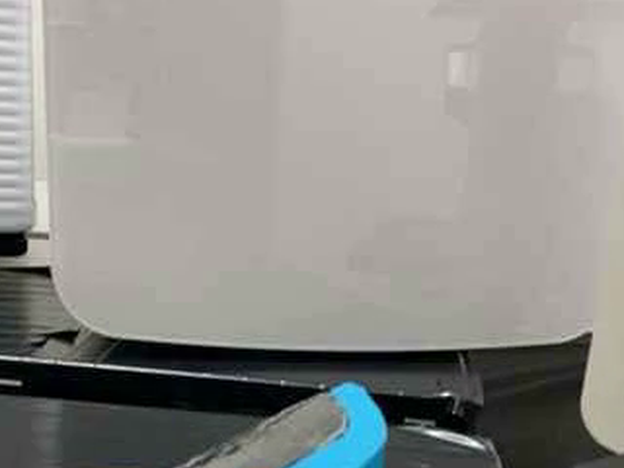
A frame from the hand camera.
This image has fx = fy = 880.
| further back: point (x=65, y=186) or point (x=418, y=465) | point (x=65, y=186) |
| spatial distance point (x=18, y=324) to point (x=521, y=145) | 0.272 m |
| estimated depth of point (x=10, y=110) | 0.495 m |
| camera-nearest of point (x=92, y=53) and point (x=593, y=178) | point (x=92, y=53) |
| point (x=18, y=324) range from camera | 0.462 m |
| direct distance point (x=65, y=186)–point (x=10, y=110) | 0.147 m |
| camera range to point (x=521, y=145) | 0.407 m |
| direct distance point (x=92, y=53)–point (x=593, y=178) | 0.231 m |
